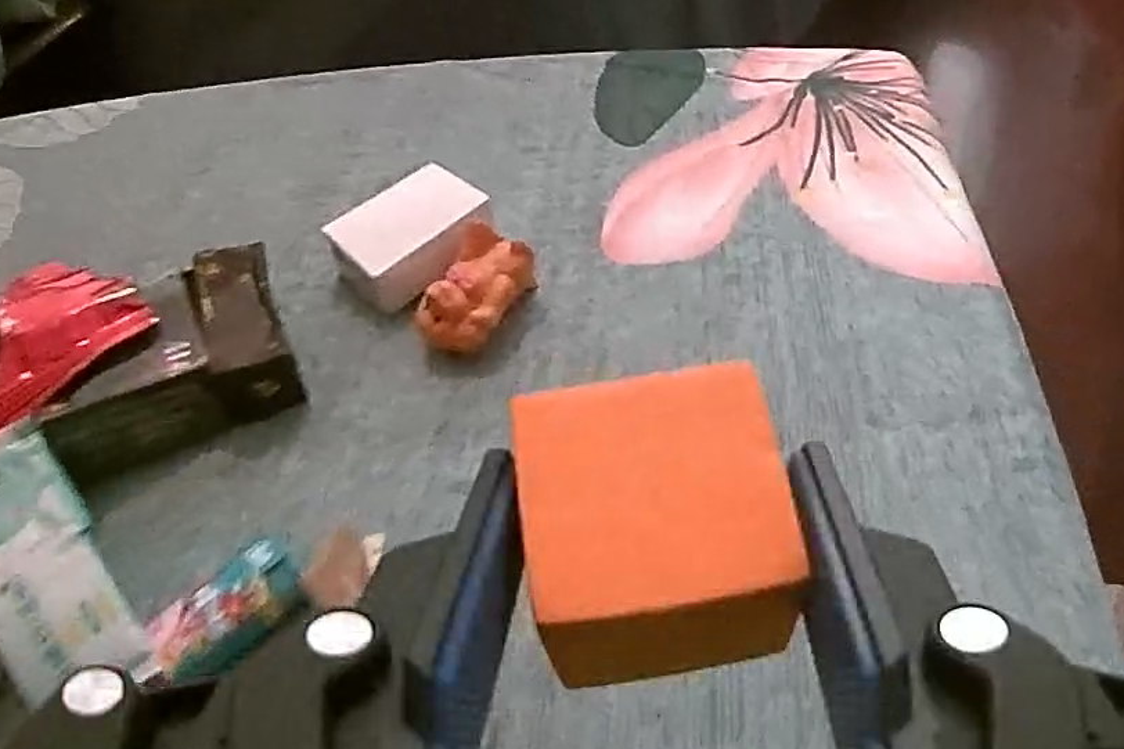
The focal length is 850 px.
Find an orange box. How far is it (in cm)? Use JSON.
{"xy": [658, 526], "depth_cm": 9.8}
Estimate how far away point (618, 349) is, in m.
0.25
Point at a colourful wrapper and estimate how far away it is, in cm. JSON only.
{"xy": [229, 604], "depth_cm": 18.1}
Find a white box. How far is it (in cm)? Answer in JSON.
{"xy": [410, 237], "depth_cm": 26.6}
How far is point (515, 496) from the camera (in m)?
0.10
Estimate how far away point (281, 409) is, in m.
0.24
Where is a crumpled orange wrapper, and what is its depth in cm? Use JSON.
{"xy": [475, 295], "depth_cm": 24.9}
